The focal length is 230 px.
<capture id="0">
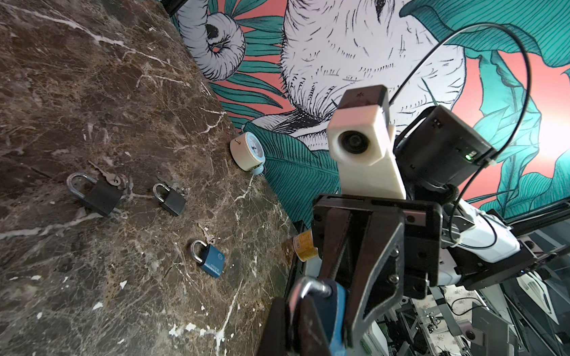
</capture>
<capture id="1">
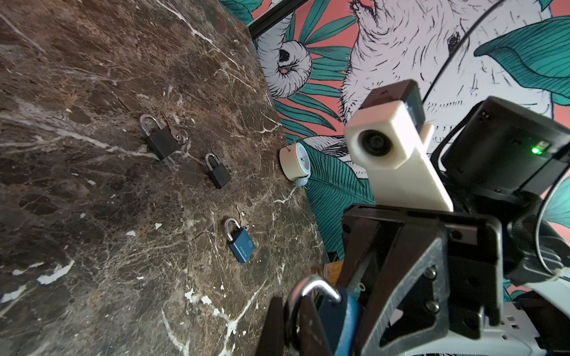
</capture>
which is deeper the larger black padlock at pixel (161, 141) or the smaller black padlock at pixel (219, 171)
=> the smaller black padlock
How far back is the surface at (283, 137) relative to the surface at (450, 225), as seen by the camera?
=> 0.518 m
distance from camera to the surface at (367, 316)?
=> 0.113 m
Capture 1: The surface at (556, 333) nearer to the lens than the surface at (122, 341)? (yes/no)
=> no
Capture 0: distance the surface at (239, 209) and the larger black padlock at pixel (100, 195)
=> 0.270 m
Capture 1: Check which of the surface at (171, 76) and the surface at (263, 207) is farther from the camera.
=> the surface at (263, 207)
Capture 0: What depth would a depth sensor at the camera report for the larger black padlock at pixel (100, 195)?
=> 0.261 m
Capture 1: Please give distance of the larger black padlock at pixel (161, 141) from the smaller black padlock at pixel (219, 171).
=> 0.093 m
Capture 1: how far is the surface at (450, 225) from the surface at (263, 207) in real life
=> 0.338 m
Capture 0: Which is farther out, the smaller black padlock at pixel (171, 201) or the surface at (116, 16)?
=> the surface at (116, 16)
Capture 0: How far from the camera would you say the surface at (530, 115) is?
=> 0.571 m
